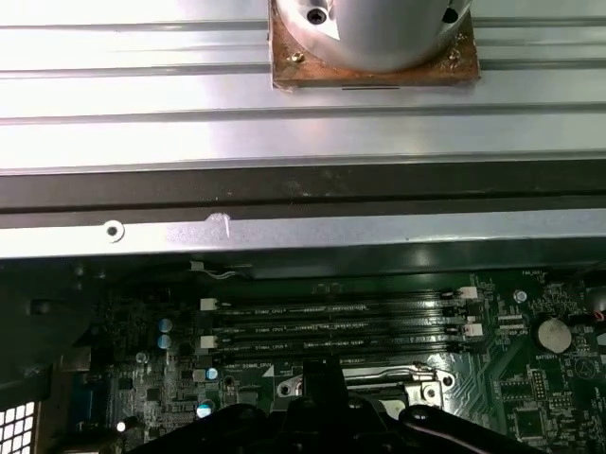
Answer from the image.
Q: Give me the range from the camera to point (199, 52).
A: 11.3 inches
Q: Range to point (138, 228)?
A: 3.2 inches
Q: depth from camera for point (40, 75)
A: 10.8 inches
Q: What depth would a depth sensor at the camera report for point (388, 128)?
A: 11.0 inches
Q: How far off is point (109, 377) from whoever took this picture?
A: 8.3 inches
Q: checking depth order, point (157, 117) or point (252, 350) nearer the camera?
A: point (252, 350)
